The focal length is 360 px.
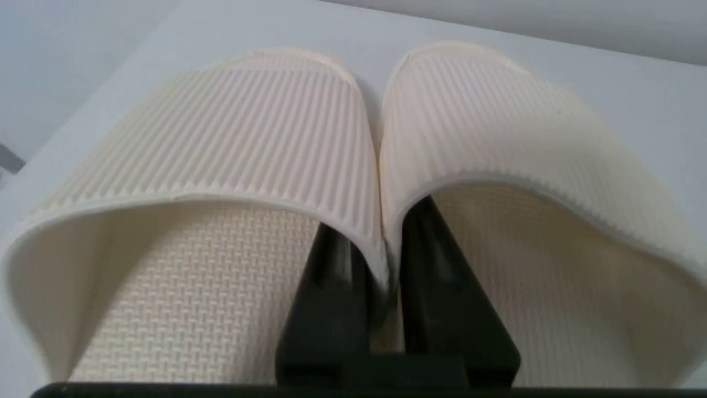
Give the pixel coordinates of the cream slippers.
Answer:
[221, 155]

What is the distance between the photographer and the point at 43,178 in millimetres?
201
